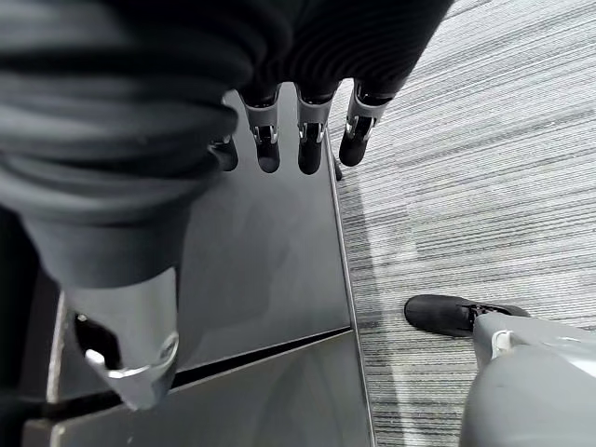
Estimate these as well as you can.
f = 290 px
[INFO] the surface at (330, 33) camera depth (mm): 70
[INFO] the surface at (80, 316) distance from viewpoint (mm): 67
[INFO] the surface at (538, 74) distance to camera (mm): 558
[INFO] range to the surface at (33, 358) (mm): 92
[INFO] the surface at (82, 317) distance from lens (mm): 67
[INFO] camera range to the surface at (586, 224) (mm): 480
